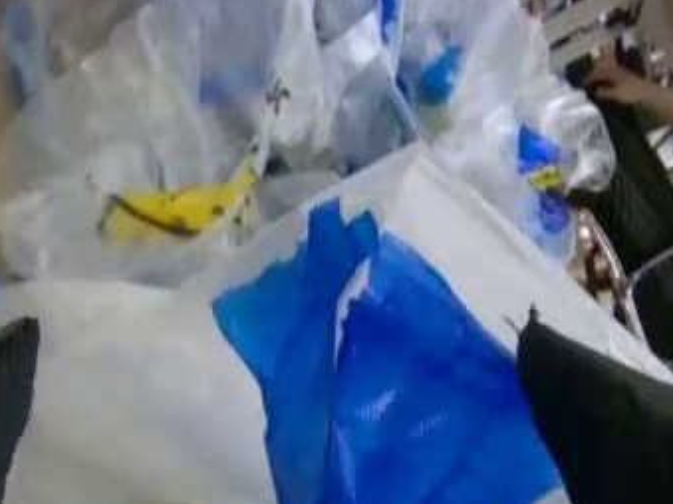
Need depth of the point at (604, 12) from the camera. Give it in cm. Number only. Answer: 287.5
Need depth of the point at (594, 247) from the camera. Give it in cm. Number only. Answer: 168.5
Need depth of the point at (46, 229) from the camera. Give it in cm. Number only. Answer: 47.2
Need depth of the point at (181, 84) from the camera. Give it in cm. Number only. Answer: 61.0
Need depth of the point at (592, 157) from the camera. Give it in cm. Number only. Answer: 104.0
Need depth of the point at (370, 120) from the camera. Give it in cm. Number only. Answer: 83.0
